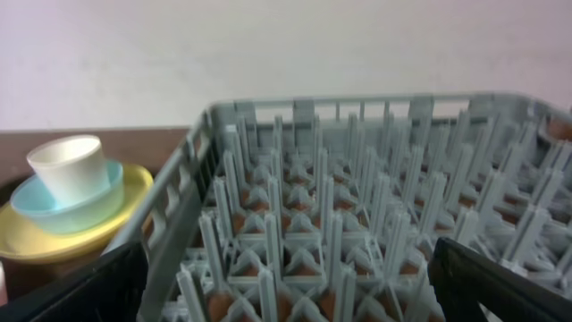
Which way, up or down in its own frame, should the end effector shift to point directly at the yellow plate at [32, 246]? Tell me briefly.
It's down.
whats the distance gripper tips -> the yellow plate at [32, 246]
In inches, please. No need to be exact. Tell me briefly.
Approximately 15 inches.
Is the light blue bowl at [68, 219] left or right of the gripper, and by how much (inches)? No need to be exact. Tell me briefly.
Probably 10 inches left.
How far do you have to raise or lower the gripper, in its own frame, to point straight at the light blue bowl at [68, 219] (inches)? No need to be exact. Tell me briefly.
Go 5 inches down.
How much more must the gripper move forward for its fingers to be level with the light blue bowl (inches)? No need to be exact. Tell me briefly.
Estimated 8 inches.
